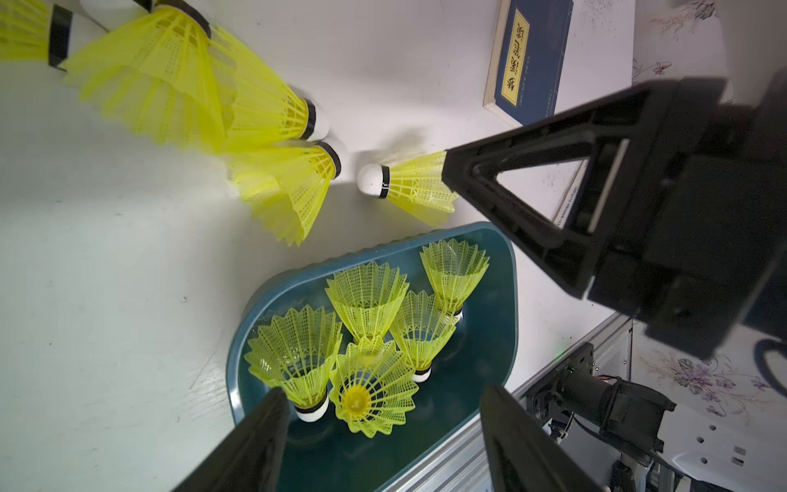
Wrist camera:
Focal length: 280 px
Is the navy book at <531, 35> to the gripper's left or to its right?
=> right
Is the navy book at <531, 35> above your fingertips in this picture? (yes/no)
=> yes
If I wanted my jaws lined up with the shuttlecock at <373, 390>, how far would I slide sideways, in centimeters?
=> 1.2cm left
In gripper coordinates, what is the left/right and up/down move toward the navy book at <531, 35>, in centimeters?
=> 16.9cm right; 14.6cm up
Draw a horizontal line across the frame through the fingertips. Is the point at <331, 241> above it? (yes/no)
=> yes
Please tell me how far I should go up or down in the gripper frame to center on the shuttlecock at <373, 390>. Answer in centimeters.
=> 10.7cm down
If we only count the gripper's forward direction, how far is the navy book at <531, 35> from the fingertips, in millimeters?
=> 332mm
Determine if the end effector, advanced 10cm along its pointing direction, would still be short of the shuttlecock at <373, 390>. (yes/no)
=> no
